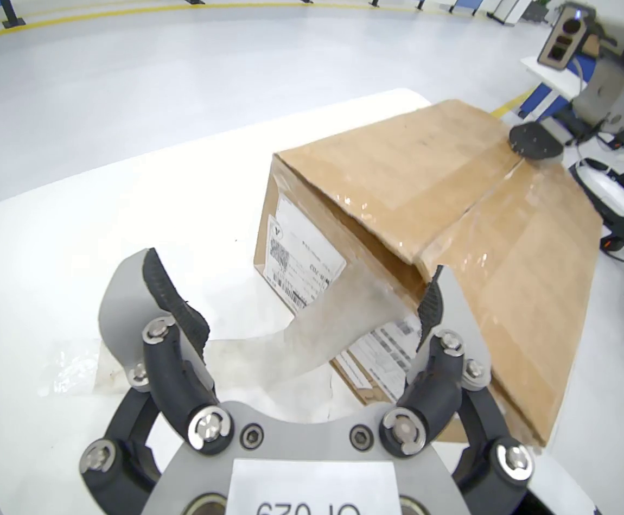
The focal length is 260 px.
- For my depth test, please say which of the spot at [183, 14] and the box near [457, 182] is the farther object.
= spot at [183, 14]
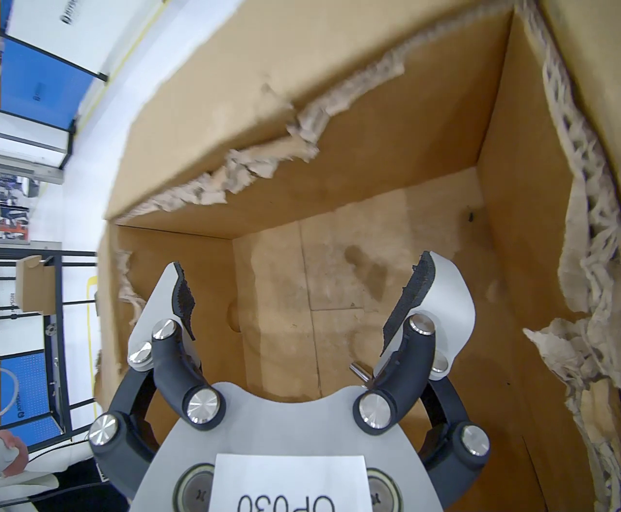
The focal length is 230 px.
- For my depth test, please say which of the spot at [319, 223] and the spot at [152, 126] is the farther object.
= spot at [319, 223]
